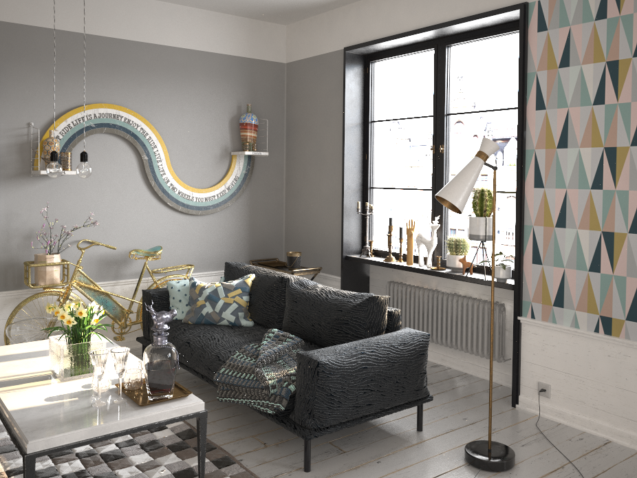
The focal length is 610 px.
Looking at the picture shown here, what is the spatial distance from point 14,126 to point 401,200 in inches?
1750

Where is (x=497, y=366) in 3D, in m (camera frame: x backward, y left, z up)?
(-4.53, -1.31, -0.93)

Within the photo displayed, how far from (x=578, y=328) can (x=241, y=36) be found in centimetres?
390

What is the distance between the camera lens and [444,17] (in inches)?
171

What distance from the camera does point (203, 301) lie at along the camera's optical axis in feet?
14.7

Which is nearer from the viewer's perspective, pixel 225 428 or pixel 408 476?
pixel 408 476

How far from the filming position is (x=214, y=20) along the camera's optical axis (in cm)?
548

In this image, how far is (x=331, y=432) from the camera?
3178mm

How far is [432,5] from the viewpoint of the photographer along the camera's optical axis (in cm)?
444

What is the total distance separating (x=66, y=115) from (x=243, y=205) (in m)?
1.79

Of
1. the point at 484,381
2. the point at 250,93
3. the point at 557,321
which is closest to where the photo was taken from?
the point at 557,321

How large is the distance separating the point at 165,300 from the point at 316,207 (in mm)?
1693

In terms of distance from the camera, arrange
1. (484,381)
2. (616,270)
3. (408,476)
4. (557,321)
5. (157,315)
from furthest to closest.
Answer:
(484,381)
(557,321)
(616,270)
(408,476)
(157,315)

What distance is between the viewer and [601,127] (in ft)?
11.4

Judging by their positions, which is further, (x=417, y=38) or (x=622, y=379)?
(x=417, y=38)

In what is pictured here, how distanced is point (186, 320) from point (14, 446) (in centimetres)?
142

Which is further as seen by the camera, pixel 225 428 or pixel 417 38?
pixel 417 38

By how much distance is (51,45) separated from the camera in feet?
15.3

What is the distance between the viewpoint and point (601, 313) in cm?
358

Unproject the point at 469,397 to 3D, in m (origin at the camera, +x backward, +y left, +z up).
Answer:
(-4.22, -1.03, -1.07)

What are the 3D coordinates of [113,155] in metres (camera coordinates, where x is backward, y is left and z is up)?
(-5.06, 1.71, 0.70)

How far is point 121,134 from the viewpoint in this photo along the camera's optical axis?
5038 mm

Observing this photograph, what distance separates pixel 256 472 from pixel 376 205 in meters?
2.98
